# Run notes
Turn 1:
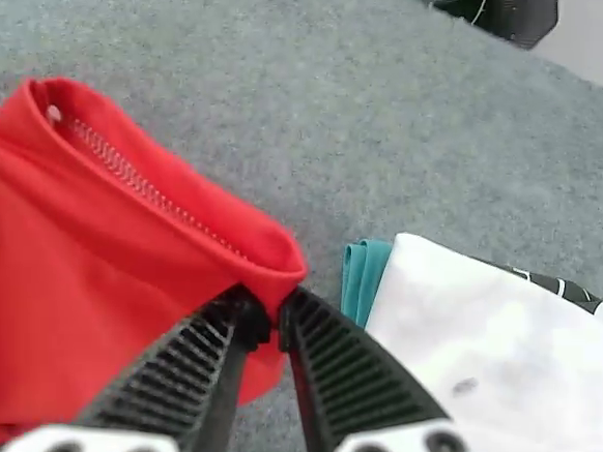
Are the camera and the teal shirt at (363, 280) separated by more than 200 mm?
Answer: yep
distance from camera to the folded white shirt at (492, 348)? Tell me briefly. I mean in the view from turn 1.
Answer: The depth is 273 mm.
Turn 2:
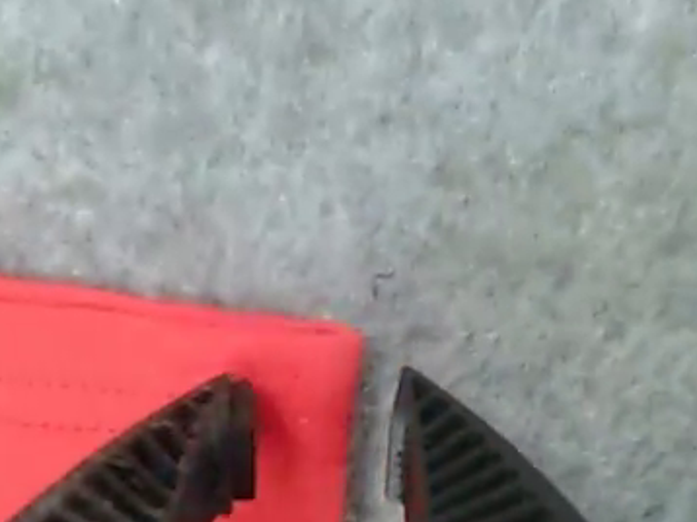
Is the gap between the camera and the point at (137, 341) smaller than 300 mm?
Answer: yep
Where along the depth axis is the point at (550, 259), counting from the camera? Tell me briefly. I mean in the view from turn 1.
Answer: The camera is 367 mm from the point at (550, 259).
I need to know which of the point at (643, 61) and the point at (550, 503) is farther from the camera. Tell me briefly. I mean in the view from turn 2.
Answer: The point at (643, 61), it's more distant.
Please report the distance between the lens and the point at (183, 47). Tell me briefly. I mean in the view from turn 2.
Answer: Approximately 123 mm.
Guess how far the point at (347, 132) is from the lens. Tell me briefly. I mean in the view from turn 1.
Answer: Its depth is about 364 mm.
